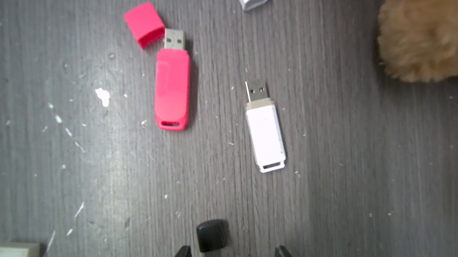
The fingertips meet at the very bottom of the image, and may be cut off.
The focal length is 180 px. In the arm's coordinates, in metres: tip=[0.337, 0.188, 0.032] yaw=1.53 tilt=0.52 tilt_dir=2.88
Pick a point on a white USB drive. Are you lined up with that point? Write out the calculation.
White USB drive: pixel (265, 130)
Where the gripper would land: (233, 239)
Offset right in the image ≈ 0.017 m
Offset up in the image ≈ 0.065 m
Image right, in the arm's axes = (cos(yaw), sin(yaw)) = (cos(1.53), sin(1.53)) = (0.041, 0.999)
Image up, in the arm's axes = (-sin(yaw), cos(yaw)) = (-0.999, 0.041)
Move = offset right * image right + offset up * image up = 0.017 * (0.041, 0.999) + 0.065 * (-0.999, 0.041) = (-0.064, 0.020) m
New position = tip + move = (0.337, 0.188) + (-0.064, 0.020) = (0.273, 0.208) m
Distance to move = sqrt((-0.064)^2 + 0.020^2) = 0.067 m
Lined up (within 0.02 m)? 0.067 >= 0.02, so no
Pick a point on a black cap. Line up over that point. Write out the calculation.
Black cap: pixel (212, 236)
Where the gripper would land: (233, 239)
Offset right in the image ≈ -0.013 m
Offset up in the image ≈ 0.004 m
Image right, in the arm's axes = (cos(yaw), sin(yaw)) = (cos(1.53), sin(1.53)) = (0.041, 0.999)
Image up, in the arm's axes = (-sin(yaw), cos(yaw)) = (-0.999, 0.041)
Move = offset right * image right + offset up * image up = -0.013 * (0.041, 0.999) + 0.004 * (-0.999, 0.041) = (-0.005, -0.013) m
New position = tip + move = (0.337, 0.188) + (-0.005, -0.013) = (0.332, 0.175) m
Distance to move = sqrt((-0.005)^2 + (-0.013)^2) = 0.014 m
Lined up before moving (within 0.02 m)? 0.014 < 0.02, so yes
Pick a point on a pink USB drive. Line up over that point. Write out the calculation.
Pink USB drive: pixel (171, 89)
Where the gripper would land: (233, 239)
Offset right in the image ≈ -0.039 m
Offset up in the image ≈ 0.086 m
Image right, in the arm's axes = (cos(yaw), sin(yaw)) = (cos(1.53), sin(1.53)) = (0.041, 0.999)
Image up, in the arm's axes = (-sin(yaw), cos(yaw)) = (-0.999, 0.041)
Move = offset right * image right + offset up * image up = -0.039 * (0.041, 0.999) + 0.086 * (-0.999, 0.041) = (-0.088, -0.035) m
New position = tip + move = (0.337, 0.188) + (-0.088, -0.035) = (0.249, 0.153) m
Distance to move = sqrt((-0.088)^2 + (-0.035)^2) = 0.095 m
Lined up before moving (within 0.02 m)? 0.095 >= 0.02, so no
